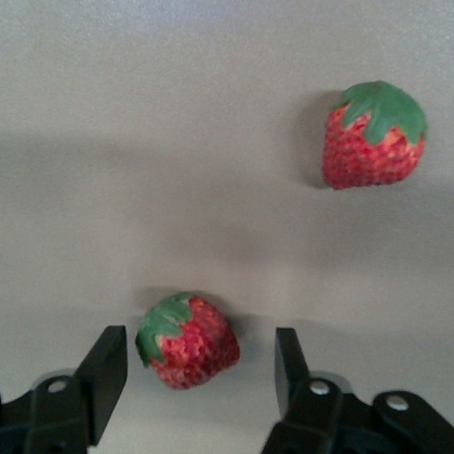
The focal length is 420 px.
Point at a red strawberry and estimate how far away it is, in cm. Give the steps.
Pixel: (186, 339)
Endpoints: (144, 365), (223, 316)
Span in the image = √((223 − 144)² + (365 − 316)²) = 93 px
Physical span ≈ 3.3 cm
Depth = focal length × physical span / span in the image = 420 × 3.3 / 93 = 14.9 cm
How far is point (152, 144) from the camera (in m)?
0.148
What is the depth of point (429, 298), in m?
0.160
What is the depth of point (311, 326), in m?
0.164
